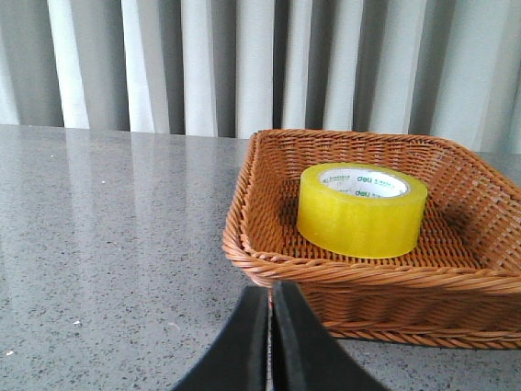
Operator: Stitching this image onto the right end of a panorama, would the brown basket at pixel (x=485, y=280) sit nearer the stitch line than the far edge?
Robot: no
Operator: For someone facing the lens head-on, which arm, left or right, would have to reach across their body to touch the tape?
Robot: right
